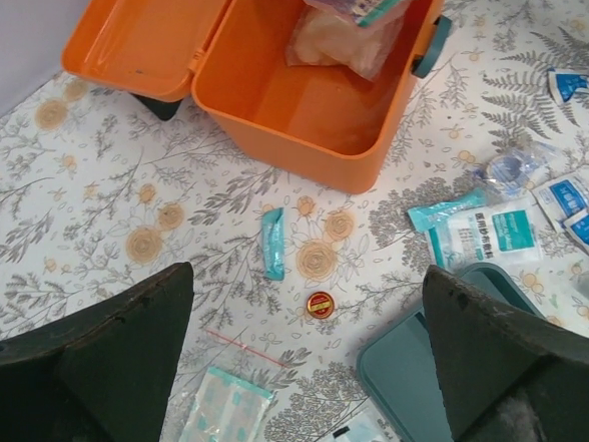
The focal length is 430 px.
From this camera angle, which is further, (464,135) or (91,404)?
(464,135)

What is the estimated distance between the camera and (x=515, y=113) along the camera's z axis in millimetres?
419

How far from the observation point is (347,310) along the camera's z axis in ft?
1.34

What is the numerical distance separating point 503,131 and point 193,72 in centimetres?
29.8

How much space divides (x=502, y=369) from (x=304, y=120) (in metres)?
0.39

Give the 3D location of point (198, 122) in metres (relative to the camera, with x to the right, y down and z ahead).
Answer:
(-0.104, -0.108, 0.476)

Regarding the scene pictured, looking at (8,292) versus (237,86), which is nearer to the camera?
(237,86)

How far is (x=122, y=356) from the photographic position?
97mm

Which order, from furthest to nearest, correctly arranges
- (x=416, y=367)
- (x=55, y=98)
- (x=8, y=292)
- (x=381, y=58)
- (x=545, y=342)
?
1. (x=55, y=98)
2. (x=8, y=292)
3. (x=381, y=58)
4. (x=416, y=367)
5. (x=545, y=342)

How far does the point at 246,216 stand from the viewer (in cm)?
44.4

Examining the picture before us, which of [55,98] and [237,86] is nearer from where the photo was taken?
[237,86]

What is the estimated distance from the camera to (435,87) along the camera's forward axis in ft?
1.44

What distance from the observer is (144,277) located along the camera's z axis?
1.477 feet

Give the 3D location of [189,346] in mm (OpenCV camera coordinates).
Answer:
(-103, 123, 427)

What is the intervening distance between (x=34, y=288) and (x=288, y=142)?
0.33 meters

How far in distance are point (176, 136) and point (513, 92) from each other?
0.36 meters

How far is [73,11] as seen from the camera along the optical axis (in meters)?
0.48

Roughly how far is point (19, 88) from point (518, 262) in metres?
0.58

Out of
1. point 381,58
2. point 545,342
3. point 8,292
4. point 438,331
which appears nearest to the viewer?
point 545,342

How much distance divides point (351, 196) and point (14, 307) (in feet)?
1.23

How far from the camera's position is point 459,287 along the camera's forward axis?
4.49 inches

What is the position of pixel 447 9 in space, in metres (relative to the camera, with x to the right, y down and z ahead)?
(0.165, -0.227, 0.453)

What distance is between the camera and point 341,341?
40.4 cm
